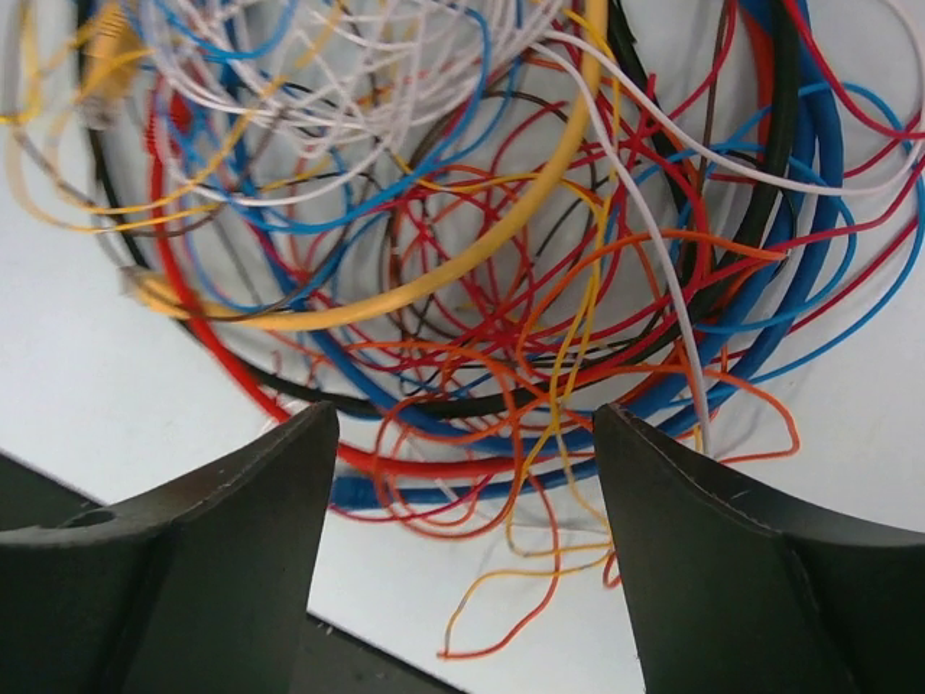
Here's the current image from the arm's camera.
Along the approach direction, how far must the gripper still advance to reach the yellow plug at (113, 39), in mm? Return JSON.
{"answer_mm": 126}

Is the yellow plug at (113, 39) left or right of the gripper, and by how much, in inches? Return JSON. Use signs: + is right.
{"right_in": -4.8}

